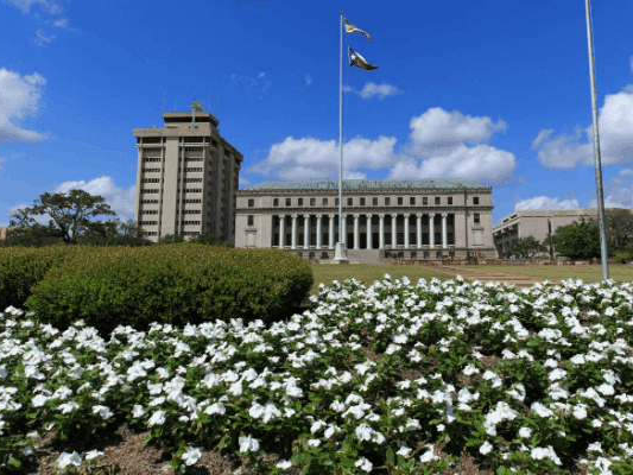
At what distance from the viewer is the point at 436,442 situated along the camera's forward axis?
359cm

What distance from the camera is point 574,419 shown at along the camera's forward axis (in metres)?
3.39

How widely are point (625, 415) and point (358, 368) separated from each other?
7.60 ft

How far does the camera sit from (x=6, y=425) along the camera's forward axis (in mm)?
3651

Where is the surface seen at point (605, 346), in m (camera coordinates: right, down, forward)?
(3.30, 1.25, 4.59)

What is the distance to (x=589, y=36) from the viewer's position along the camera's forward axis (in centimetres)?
1246

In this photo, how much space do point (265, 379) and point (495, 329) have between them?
9.80ft

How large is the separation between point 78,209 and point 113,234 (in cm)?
509

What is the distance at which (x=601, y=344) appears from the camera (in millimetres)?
4520

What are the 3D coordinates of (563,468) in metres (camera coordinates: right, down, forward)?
(1.92, 1.80, 3.15)

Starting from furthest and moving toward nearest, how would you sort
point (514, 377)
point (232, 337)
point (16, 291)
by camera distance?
1. point (16, 291)
2. point (232, 337)
3. point (514, 377)

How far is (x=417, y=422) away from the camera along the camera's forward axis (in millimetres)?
3233

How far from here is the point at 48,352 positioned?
5381 millimetres

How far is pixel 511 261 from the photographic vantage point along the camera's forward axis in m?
40.8

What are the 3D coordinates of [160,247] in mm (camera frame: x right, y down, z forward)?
(-3079, 210, 8891)

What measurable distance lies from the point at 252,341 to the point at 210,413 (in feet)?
5.06

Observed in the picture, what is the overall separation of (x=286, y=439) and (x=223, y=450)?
0.60m

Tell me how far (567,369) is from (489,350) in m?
1.03

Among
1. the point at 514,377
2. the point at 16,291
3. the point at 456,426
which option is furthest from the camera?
the point at 16,291

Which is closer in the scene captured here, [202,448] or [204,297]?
[202,448]

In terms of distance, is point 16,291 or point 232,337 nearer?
point 232,337

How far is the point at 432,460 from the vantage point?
3172mm

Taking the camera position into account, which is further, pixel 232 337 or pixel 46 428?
pixel 232 337
